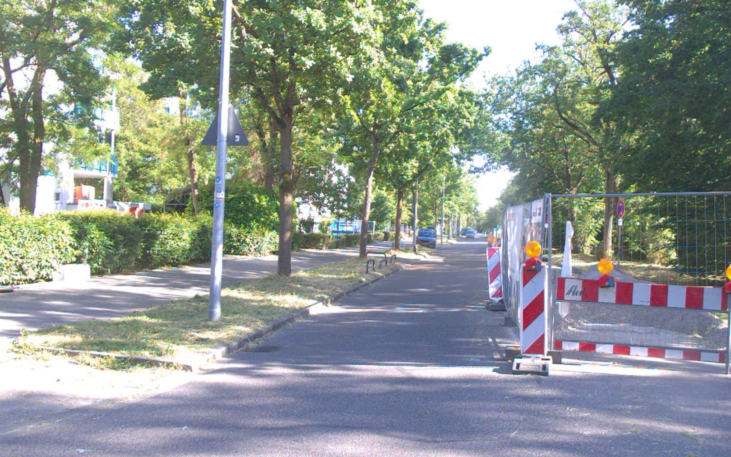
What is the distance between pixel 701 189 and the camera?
69.4 ft

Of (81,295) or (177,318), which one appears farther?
(81,295)

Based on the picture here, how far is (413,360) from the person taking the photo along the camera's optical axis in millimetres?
9079

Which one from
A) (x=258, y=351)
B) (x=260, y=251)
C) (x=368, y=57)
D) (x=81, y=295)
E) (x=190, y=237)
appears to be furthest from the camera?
(x=260, y=251)

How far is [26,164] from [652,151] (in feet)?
63.4

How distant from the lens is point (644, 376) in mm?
8152

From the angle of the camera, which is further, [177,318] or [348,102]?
[348,102]

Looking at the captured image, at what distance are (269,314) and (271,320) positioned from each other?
34cm

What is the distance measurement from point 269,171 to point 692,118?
2283cm

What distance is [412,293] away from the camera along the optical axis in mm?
18935

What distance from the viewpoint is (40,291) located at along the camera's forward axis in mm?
15019

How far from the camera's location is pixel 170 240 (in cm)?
2236

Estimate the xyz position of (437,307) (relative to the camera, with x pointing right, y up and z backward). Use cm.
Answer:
(151, -159, -1539)

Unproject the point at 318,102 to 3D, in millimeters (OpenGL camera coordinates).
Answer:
(-1376, 3556, -21604)

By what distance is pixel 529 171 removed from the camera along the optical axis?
56.8 meters

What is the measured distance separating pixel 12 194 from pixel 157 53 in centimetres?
1300

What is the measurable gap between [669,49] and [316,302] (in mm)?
9701

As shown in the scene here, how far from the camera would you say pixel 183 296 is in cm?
1588

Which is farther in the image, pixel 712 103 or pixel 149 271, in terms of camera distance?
pixel 149 271

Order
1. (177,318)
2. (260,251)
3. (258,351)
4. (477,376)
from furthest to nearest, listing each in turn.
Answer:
(260,251) → (177,318) → (258,351) → (477,376)

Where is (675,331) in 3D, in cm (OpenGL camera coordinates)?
(521, -164, -1215)

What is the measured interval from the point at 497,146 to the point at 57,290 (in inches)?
1263

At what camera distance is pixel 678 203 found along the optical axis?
22.2 metres
